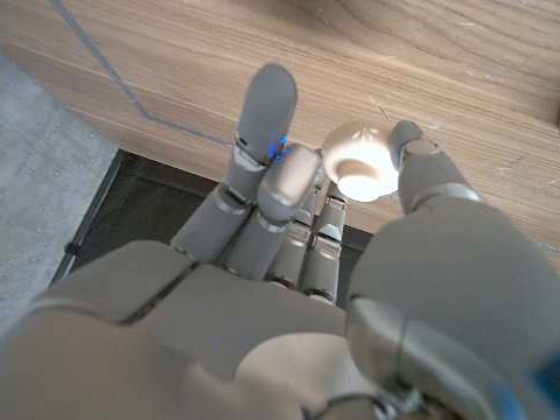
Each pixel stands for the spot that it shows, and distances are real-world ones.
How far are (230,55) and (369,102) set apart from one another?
154 mm

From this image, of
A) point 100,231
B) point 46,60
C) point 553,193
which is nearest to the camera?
point 553,193

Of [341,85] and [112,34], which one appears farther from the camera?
[112,34]

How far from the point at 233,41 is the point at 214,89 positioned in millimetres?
93

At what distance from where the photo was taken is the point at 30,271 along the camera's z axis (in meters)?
0.64

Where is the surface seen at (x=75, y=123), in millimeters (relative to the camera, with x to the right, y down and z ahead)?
(-460, -181, 637)

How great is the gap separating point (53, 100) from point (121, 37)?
378 mm

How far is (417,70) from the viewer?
219 millimetres

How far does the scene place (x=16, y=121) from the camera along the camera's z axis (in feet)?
1.73

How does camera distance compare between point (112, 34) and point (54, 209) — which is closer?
point (112, 34)

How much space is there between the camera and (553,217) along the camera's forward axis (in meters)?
0.34

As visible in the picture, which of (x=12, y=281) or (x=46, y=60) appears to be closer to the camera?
(x=46, y=60)

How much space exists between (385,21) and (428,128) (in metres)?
0.12

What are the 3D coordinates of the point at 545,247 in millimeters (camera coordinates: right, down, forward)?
(472, 62, 423)

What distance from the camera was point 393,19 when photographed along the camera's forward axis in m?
0.19

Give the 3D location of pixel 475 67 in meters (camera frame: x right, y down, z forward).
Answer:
(0.155, -0.104, 0.197)

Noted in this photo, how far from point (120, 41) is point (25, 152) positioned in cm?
39.2

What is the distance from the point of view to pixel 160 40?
0.30 m

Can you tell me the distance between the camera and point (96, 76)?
1.399 ft

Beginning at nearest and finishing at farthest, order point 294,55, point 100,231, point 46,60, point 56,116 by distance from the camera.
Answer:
point 294,55, point 46,60, point 56,116, point 100,231

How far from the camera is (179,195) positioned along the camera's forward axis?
728 millimetres

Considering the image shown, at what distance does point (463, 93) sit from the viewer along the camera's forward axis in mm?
222

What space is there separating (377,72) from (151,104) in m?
0.37
